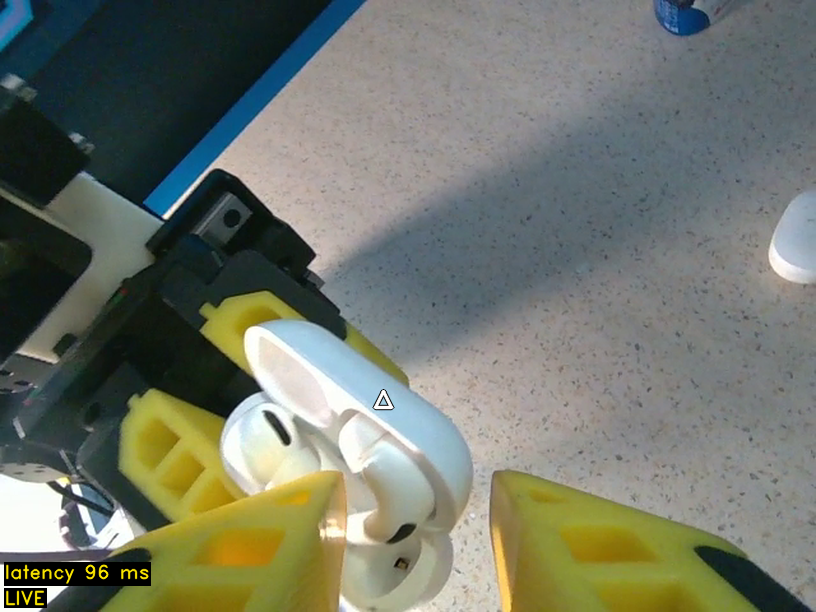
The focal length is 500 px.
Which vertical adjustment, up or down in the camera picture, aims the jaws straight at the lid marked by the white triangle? up
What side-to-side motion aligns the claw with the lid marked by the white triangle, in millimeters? left: 6 mm
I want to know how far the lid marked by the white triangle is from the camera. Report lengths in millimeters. 92 mm
